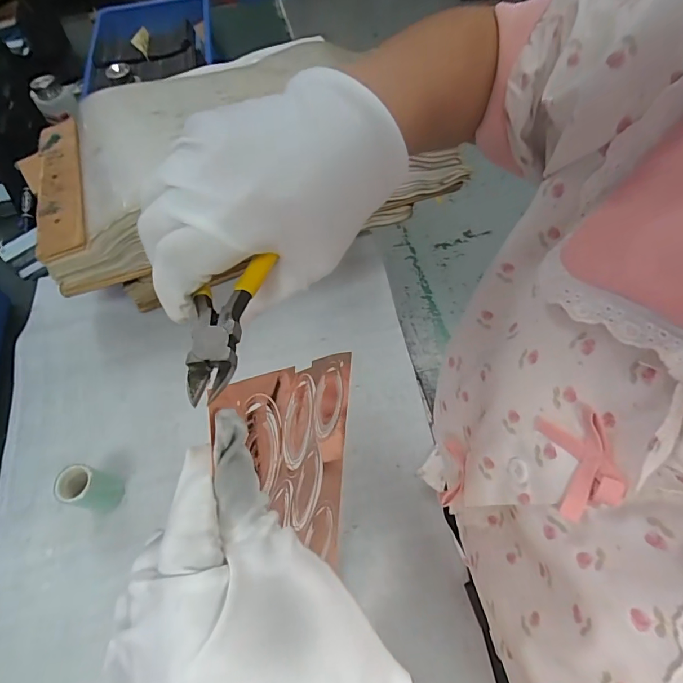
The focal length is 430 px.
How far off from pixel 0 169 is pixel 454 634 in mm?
905

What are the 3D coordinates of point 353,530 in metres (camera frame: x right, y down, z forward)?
(0.013, 0.196, 0.445)

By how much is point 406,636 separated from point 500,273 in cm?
34.1

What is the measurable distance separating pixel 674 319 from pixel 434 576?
34.8cm

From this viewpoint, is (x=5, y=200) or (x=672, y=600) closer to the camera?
(x=672, y=600)

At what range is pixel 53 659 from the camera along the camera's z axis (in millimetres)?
405

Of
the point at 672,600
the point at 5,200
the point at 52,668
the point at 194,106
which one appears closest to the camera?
the point at 672,600

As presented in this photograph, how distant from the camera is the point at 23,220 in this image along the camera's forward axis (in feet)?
2.265

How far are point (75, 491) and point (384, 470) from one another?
1.052 ft

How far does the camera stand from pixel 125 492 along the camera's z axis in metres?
0.480

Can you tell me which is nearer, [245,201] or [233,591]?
[233,591]

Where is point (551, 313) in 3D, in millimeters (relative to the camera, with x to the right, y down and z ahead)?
(109, -15, 222)

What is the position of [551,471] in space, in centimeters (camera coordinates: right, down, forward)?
(10.3, 6.4, 21.1)

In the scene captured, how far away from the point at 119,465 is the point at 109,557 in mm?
96

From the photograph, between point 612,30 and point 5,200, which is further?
point 5,200

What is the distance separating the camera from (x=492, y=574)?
24.7 centimetres

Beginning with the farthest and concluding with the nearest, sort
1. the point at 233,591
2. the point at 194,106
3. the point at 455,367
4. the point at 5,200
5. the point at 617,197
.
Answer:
the point at 5,200 → the point at 194,106 → the point at 455,367 → the point at 617,197 → the point at 233,591

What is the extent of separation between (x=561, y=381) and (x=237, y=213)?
17.2 centimetres

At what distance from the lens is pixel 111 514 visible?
46.8 centimetres

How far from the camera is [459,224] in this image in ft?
5.203

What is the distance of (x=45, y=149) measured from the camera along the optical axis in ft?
1.916

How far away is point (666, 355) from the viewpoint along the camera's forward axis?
17.1 cm

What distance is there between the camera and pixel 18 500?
479mm
